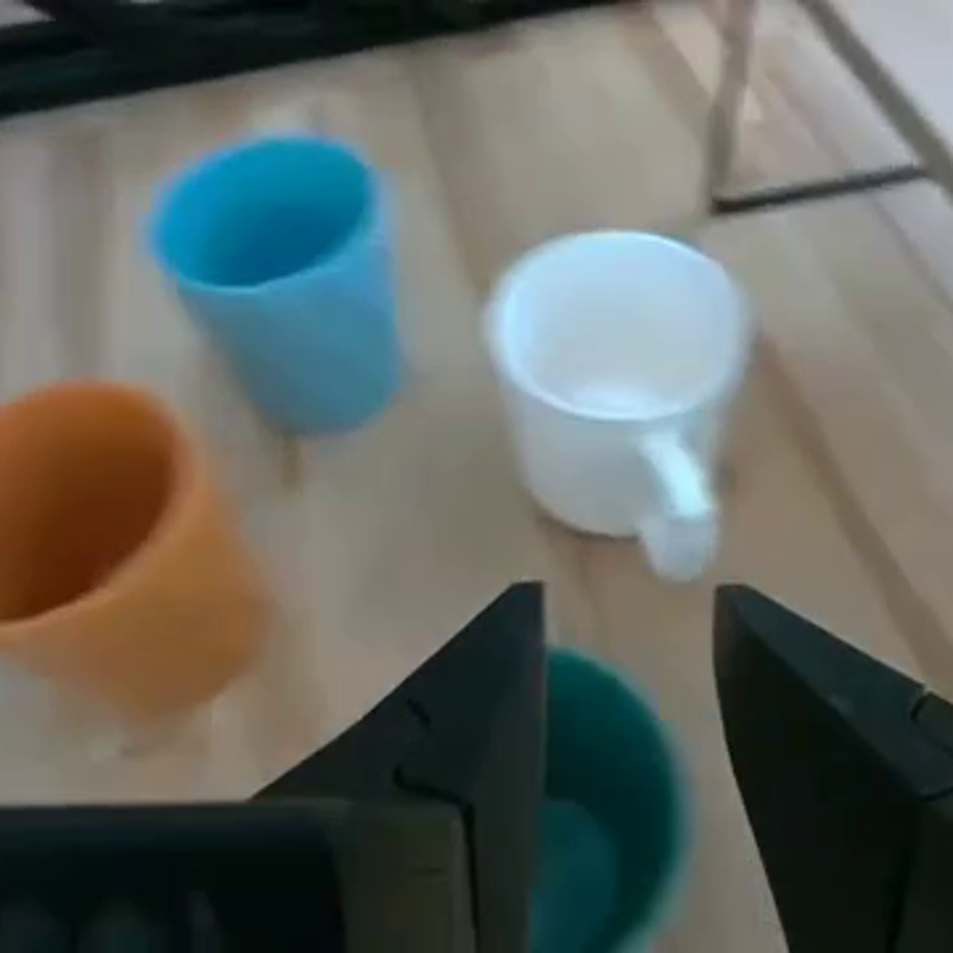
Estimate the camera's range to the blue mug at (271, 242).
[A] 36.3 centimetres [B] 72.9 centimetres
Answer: A
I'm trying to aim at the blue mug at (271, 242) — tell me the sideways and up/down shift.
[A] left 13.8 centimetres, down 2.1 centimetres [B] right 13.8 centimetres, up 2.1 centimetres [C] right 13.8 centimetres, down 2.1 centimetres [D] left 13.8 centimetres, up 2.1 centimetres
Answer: D
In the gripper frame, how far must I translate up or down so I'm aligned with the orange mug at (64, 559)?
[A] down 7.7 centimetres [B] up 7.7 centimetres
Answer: A
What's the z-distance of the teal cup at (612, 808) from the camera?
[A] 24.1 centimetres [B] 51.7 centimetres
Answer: A
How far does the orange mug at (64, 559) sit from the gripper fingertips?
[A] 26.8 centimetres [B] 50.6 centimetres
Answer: A
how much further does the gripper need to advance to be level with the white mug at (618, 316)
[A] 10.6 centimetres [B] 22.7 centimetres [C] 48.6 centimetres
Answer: B
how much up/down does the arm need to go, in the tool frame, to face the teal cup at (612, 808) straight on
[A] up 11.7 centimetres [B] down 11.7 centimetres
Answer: B
